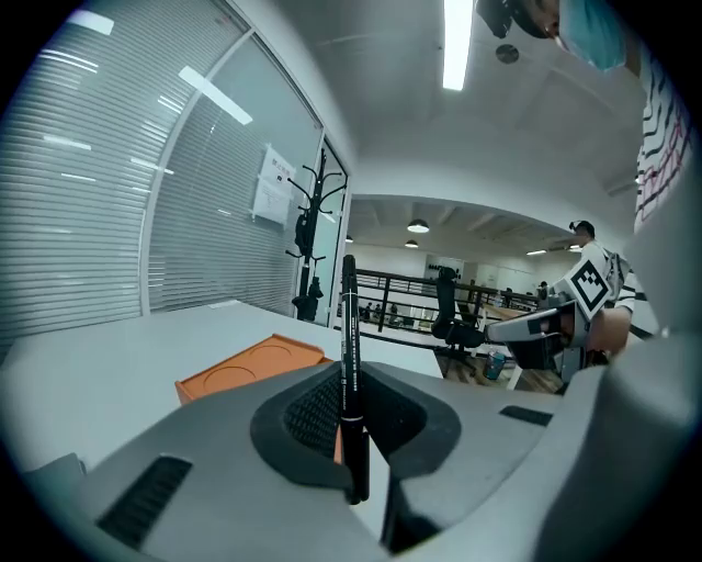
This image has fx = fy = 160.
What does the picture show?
A gripper holds a black pen upright over a white table with an orange tray, in an office with blinds, a coat rack and people nearby.
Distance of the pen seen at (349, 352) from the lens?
It's 0.3 ft away.
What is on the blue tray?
The tray is orange, and it looks empty.
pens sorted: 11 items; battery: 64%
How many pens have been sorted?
11 pens have been sorted.
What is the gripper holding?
A black pen.
